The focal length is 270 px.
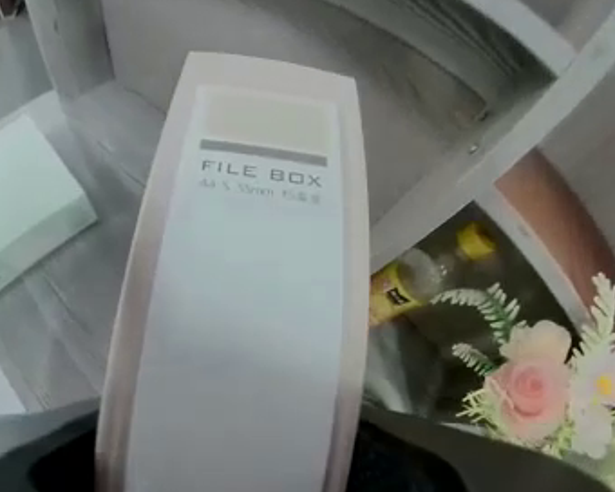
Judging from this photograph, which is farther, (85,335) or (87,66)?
(87,66)

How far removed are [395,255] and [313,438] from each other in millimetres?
151

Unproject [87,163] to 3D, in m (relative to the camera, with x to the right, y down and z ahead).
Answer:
(-0.349, -0.147, 0.345)

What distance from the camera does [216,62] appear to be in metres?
0.096

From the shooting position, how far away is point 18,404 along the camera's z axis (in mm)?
167

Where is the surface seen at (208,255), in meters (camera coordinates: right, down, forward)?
(-0.026, 0.002, 0.070)

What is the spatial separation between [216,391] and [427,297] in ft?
0.874

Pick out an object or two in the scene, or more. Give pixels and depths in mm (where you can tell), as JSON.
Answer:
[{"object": "flowers", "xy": [541, 386]}, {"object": "file box", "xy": [252, 302], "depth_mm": 69}]

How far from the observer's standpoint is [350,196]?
0.300 feet

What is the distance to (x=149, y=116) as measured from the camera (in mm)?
435

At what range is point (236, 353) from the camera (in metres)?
0.064

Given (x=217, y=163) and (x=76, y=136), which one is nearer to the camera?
(x=217, y=163)

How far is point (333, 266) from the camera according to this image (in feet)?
0.266

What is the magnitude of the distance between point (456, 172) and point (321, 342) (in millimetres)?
135

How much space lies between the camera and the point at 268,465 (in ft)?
0.190

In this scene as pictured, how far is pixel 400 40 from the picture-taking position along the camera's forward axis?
0.690ft

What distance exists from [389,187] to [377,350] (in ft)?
0.718

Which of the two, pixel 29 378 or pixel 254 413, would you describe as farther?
pixel 29 378
